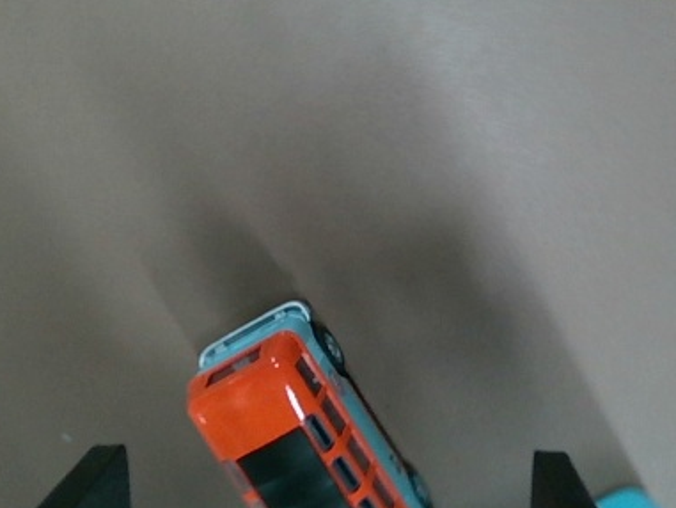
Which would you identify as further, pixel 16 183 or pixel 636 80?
pixel 16 183

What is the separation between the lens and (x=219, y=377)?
24.4cm

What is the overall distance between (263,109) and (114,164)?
0.064 m

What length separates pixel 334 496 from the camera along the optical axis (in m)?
0.245

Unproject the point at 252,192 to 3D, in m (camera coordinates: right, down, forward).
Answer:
(-0.034, -0.025, 0.277)

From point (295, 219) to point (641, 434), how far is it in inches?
6.72

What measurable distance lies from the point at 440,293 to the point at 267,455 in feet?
0.304

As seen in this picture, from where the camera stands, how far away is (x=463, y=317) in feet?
0.921

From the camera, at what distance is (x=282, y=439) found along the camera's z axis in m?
0.241

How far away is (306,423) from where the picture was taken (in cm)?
24.0

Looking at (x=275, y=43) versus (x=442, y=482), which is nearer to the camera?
(x=275, y=43)

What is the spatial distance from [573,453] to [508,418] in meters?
0.033

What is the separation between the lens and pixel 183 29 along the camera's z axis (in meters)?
0.265

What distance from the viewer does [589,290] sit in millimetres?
274

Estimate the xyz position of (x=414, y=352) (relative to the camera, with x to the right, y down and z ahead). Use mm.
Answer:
(32, 41, 286)

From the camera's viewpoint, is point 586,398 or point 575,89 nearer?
point 575,89

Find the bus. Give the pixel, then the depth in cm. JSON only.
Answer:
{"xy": [316, 496], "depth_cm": 24.5}

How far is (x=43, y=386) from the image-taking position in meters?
0.302
